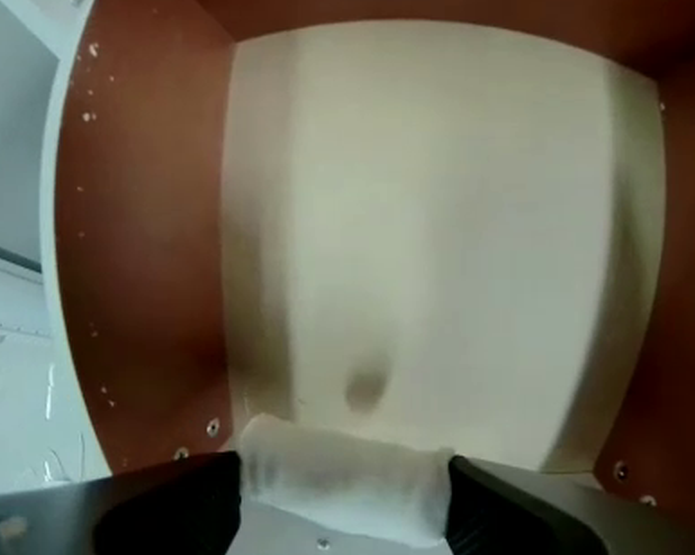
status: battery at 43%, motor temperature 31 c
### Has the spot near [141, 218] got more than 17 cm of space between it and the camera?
No

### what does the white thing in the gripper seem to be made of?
soft cloth or something like it

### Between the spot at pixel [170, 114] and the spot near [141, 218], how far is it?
About 5.4 cm

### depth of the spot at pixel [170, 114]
About 11.1 cm

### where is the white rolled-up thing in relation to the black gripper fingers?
it's held between the two black gripper fingers.

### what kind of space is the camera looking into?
a box-like compartment with reddish-brown sides and a pale back panel

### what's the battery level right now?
43%

